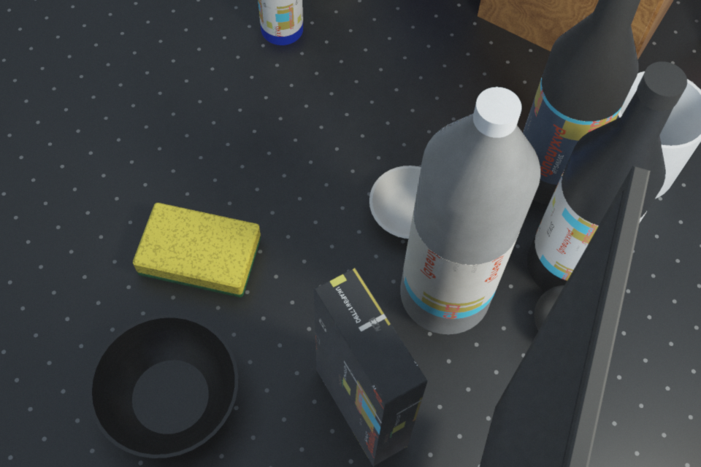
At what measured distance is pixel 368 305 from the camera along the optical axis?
666 mm

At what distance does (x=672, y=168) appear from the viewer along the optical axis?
875mm

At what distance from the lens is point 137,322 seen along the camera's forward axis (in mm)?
813

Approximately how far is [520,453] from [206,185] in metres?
0.526

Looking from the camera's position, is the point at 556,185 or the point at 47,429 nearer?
the point at 47,429

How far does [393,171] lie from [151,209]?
0.811 feet

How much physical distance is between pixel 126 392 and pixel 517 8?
0.576 metres

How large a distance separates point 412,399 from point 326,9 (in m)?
0.536

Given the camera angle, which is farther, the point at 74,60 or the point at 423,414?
the point at 74,60

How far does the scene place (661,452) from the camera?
2.664 ft

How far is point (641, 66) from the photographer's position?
1010 mm

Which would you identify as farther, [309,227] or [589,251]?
[309,227]

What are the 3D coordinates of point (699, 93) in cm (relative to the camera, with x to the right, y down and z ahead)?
(33.6, -13.4, 86.9)

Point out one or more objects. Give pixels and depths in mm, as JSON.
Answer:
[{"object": "bottle", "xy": [468, 214], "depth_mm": 652}]

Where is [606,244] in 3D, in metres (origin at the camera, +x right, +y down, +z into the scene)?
(0.117, 0.005, 0.412)

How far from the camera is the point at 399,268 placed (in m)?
0.890

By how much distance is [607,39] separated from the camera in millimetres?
727

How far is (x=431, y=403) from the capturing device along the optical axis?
0.828 meters
